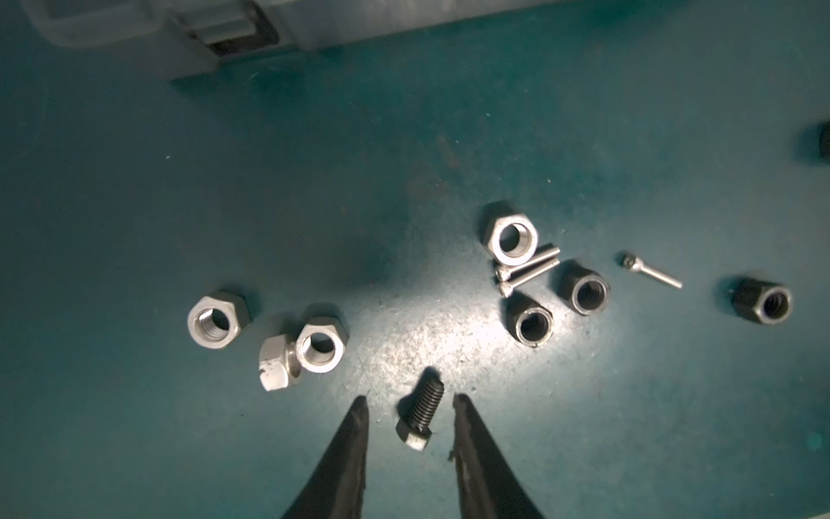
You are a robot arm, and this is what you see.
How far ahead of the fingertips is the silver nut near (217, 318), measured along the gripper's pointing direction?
Something like 6 centimetres.
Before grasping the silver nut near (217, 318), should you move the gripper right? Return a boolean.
false
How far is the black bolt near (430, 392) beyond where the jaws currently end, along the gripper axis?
5 centimetres.
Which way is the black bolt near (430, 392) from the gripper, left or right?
Confirmed: right.
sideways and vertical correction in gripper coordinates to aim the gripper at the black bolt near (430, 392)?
Move 1 centimetre to the right and 5 centimetres down.
